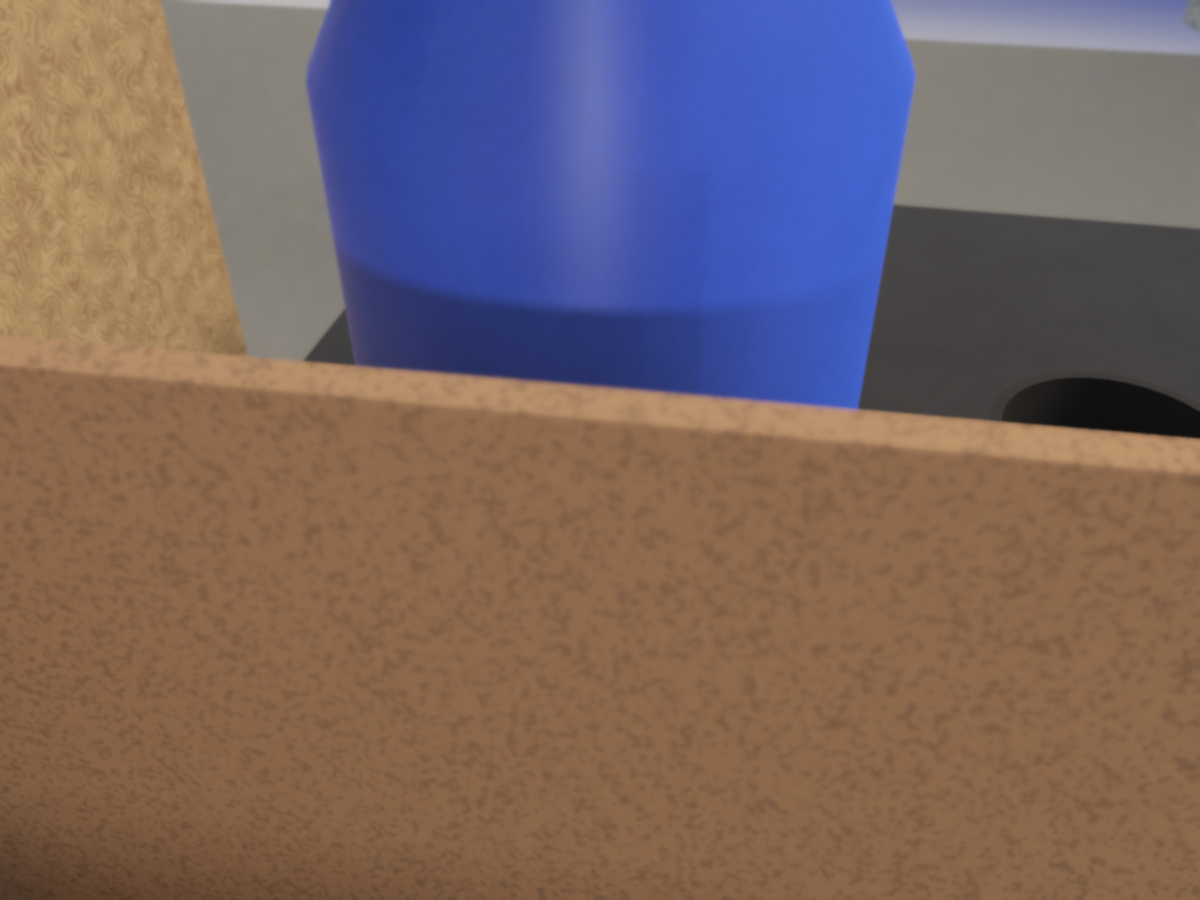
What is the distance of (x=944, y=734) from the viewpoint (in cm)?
12.4

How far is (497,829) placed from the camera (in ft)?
0.50

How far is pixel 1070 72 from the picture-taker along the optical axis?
3.75 m

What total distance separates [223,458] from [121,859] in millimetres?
98

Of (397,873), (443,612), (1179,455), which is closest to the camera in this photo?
(1179,455)

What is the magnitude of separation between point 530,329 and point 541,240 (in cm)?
1.3

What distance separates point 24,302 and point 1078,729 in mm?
628

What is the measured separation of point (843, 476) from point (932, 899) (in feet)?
0.25

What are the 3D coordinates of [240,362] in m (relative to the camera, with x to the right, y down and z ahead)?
(-0.039, -0.009, 0.113)

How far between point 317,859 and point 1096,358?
1.537ft

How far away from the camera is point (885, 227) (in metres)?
0.15

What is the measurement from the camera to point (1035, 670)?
11.5 centimetres

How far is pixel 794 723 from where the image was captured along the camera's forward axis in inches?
4.99

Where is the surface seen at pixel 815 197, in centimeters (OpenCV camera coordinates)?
(2.7, -3.1, 13.1)

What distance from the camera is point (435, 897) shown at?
6.53 inches

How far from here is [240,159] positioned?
3.17m

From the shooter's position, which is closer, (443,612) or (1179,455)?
(1179,455)

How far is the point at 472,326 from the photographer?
0.452 feet

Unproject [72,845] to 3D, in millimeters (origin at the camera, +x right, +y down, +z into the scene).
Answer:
(-88, 66, 175)

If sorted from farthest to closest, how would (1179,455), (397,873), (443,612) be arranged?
(397,873) > (443,612) > (1179,455)

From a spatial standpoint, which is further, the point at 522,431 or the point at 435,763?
the point at 435,763
